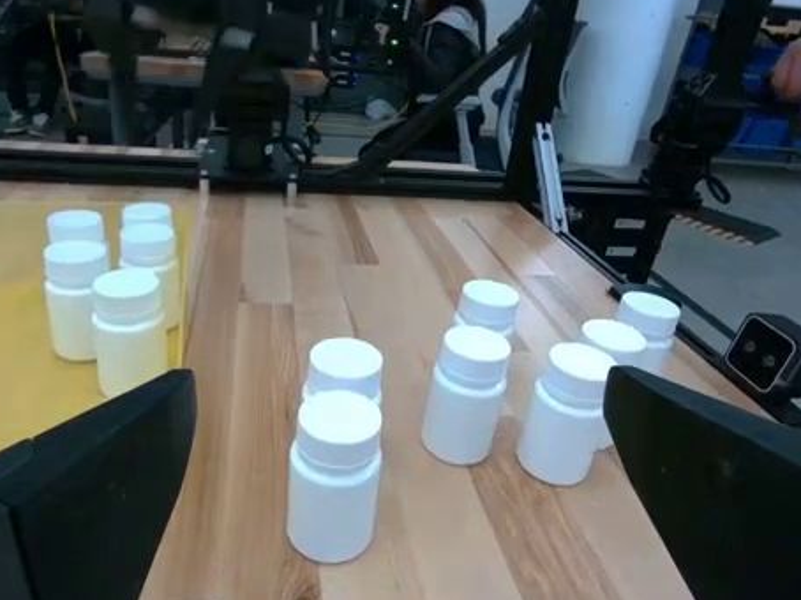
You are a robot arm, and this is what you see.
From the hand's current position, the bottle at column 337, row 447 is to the left.
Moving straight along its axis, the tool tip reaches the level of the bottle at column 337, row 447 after 96 millimeters.
